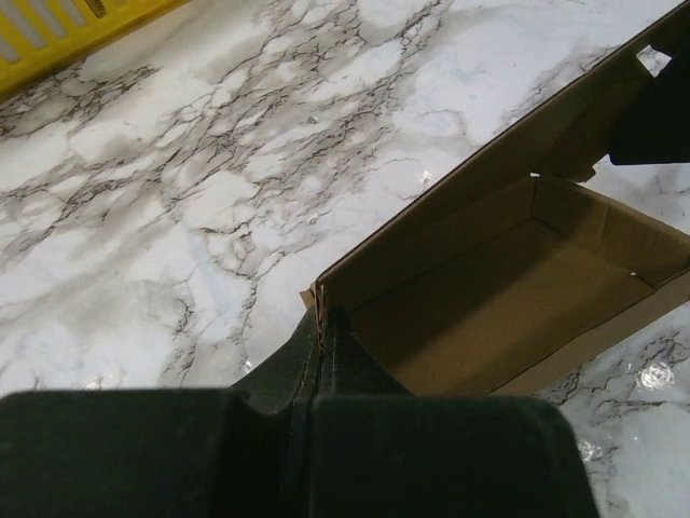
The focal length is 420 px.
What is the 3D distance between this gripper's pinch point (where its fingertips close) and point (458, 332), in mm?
68

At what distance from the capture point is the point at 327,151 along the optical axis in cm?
24.7

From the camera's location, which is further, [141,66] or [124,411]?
[141,66]

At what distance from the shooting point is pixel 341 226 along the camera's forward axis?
22.7 cm

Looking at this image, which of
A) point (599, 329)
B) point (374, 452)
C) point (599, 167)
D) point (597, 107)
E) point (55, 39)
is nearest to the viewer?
point (374, 452)

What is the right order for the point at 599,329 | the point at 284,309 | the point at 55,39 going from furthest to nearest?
the point at 55,39 → the point at 284,309 → the point at 599,329

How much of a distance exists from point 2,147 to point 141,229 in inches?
4.76

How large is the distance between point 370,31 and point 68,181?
0.215 metres

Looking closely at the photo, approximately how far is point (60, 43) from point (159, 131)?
9.1cm

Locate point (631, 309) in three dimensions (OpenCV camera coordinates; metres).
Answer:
(0.114, 0.018, 0.168)

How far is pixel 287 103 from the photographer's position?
0.264m

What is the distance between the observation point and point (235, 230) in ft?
0.754

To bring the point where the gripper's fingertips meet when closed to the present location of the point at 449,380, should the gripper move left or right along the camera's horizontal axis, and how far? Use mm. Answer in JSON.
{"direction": "right", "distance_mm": 50}

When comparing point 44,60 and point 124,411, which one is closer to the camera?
point 124,411

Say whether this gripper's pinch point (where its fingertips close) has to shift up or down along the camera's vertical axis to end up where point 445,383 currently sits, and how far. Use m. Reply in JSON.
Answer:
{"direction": "down", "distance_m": 0.032}

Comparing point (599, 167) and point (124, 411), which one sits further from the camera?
point (599, 167)

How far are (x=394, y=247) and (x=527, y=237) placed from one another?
0.211 feet

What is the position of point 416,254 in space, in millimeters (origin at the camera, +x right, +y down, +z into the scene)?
(31, -5, 194)

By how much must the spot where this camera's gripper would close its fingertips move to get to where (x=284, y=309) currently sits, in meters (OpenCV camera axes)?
(-0.025, 0.004, 0.061)

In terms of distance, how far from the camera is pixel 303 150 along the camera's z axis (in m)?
0.248

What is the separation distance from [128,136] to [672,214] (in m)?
0.314

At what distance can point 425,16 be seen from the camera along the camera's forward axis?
0.944 ft

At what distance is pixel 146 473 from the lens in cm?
3.0

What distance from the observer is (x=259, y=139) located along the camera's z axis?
0.832 ft

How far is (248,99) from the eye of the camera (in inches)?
10.51

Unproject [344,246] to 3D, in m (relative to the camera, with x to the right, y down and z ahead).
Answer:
(-0.002, -0.009, 0.222)
